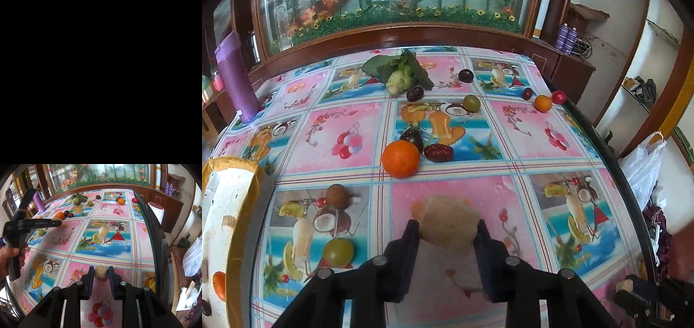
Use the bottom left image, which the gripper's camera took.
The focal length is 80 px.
distance from camera to the spot at pixel 134,232? Answer: 18.4 cm
whats closer to the camera the spot at pixel 121,191 or the spot at pixel 114,261 Answer: the spot at pixel 114,261
At what distance from the camera does the small round tan fruit @ 101,272 appear? Answer: 11.4 cm
What's the z-distance of the spot at pixel 77,222 from the camera? Answer: 24.2 cm
